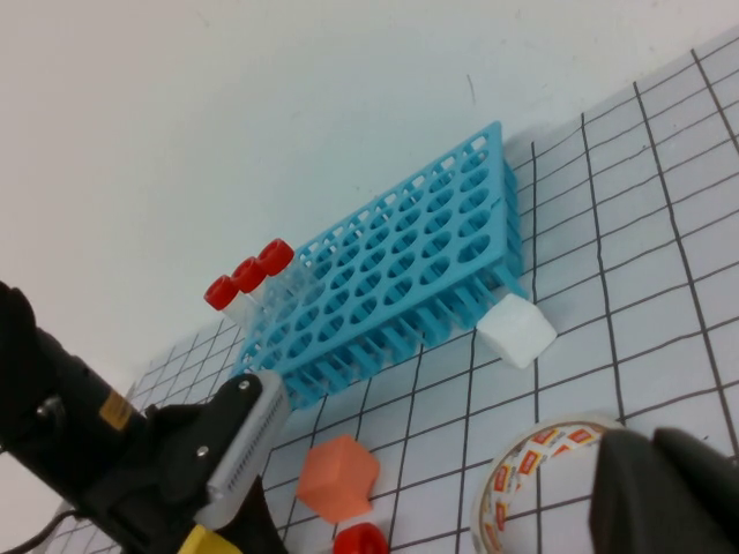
* **more remote of the tape roll and the white cube:** The white cube.
* **true width of the white cube:** 37 mm.
* **the red screw cap located at x=278, y=254 distance from viewpoint:** 509 mm.
